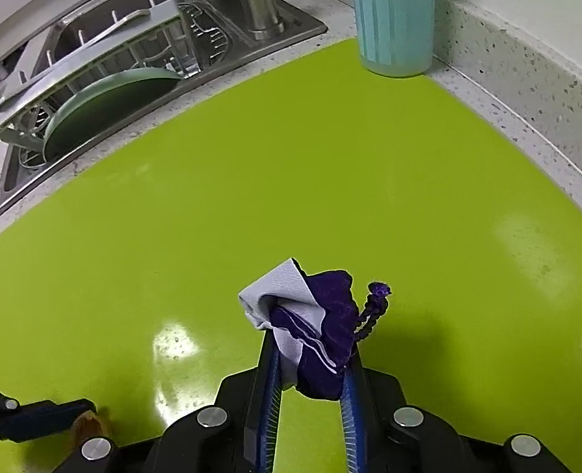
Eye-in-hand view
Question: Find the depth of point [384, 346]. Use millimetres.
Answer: 171

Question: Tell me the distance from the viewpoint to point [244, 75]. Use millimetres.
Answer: 326

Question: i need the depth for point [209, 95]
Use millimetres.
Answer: 320

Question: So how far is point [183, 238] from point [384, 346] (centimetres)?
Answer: 13.7

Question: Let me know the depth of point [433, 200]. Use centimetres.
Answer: 20.7

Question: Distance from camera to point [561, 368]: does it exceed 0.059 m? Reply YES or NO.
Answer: YES

